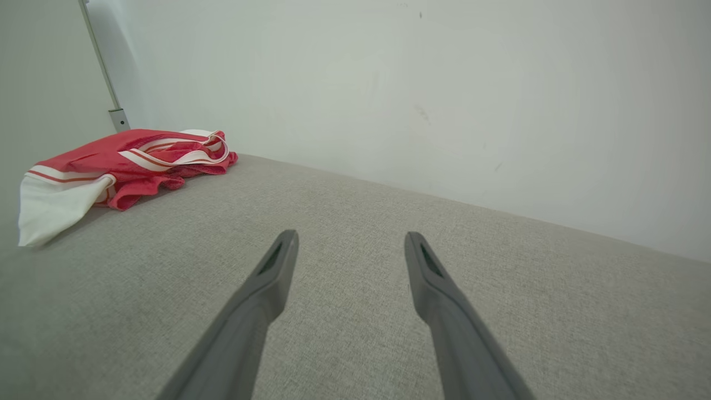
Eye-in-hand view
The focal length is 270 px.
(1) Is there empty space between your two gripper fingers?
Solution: Yes, there is nothing between my two fingers.
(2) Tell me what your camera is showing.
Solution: My two gripper fingers reach over a grey surface beside a pale wall, with a crumpled red and white cloth item lying at the upper left.
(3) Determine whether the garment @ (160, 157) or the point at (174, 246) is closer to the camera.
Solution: The point at (174, 246)
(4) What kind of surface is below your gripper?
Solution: A plain, grey, textured surface
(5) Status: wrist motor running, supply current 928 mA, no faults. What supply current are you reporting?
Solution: 928 mA
